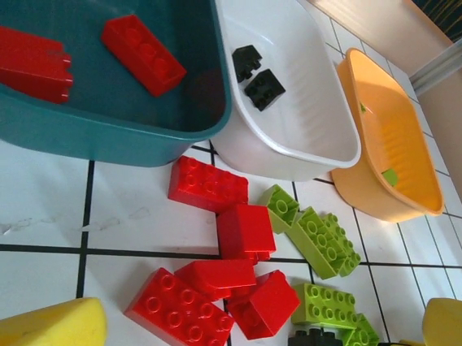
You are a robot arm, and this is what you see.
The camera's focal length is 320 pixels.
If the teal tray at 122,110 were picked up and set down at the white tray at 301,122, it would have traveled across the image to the right.
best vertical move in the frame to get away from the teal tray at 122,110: down
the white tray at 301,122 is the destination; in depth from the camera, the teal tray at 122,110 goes farther
